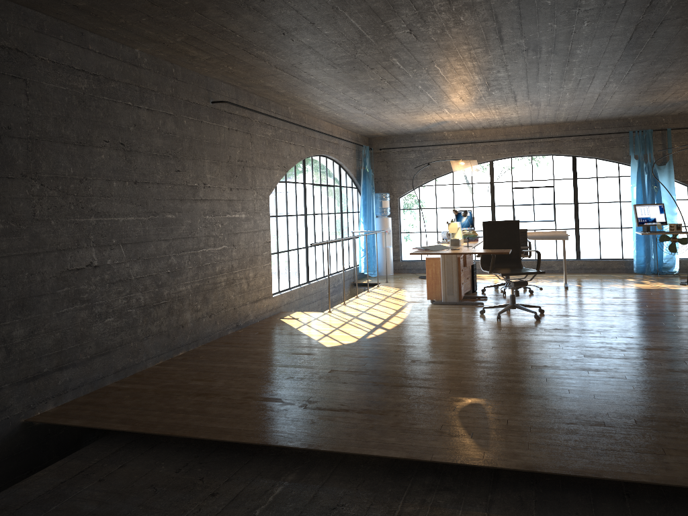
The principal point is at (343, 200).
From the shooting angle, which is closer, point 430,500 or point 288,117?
point 430,500

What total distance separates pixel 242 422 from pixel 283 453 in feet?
1.23

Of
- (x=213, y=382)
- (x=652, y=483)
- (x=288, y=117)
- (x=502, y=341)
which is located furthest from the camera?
(x=288, y=117)

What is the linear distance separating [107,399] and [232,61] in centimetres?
288

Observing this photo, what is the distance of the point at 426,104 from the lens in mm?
7664

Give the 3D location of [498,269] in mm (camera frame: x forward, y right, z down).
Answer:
(6511, 1693, 754)

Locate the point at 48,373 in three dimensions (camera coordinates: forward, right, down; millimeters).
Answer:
(3737, -1861, 1094)

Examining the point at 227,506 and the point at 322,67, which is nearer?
the point at 227,506

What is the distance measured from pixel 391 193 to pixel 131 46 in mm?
6854

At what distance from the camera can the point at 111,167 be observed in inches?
172

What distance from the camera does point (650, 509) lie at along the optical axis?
243 cm

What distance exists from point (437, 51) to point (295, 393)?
3.01m

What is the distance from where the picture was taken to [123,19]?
3.96 metres

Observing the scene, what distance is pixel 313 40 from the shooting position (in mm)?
4615

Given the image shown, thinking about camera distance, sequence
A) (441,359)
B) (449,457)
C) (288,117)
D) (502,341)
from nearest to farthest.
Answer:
(449,457), (441,359), (502,341), (288,117)

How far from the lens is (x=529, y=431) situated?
3.10m

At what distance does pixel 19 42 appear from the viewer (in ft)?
11.9

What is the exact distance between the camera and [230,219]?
6.01 metres

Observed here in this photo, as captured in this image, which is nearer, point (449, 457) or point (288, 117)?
point (449, 457)

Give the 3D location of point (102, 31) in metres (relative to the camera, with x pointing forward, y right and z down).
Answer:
(4.22, -1.72, -1.20)

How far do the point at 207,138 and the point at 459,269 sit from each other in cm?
340

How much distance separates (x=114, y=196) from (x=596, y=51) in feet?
13.9

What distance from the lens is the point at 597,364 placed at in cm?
432
